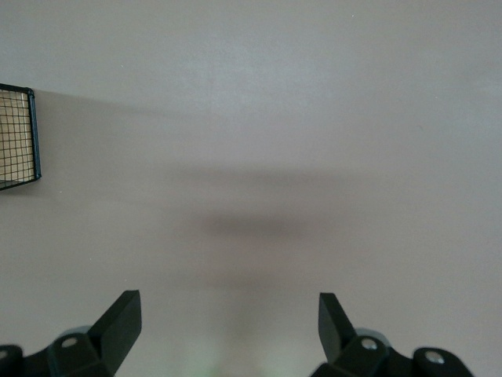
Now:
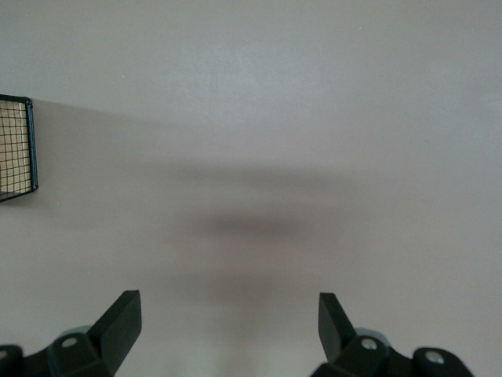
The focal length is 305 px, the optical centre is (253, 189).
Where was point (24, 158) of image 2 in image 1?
[27, 147]
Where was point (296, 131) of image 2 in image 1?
[292, 118]
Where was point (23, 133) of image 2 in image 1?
[26, 123]
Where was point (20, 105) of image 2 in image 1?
[23, 95]
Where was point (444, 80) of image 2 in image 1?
[436, 65]
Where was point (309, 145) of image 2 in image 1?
[304, 132]
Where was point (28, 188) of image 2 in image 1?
[31, 177]
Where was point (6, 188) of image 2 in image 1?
[9, 176]
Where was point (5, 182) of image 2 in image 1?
[9, 170]
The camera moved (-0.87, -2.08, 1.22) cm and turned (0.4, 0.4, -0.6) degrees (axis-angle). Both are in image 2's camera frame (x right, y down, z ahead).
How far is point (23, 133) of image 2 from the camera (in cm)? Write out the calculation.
Match in image 1: (26, 123)
Lens distortion: small
With the camera's turn undone = (26, 123) rotated by (-0.4, -0.4, 0.6) degrees = (24, 122)
Disparity in y = 122 - 133 = -11 px
Pixels from centre = 122 - 189 = -67 px
Depth = (focal length * move down - pixels from centre * move ahead) / disparity = (305 * (-2.08) - (-67) * 1.22) / (-11) = (-634.4 - (-81.74)) / (-11) = -552.66 / (-11) = 50.2 cm
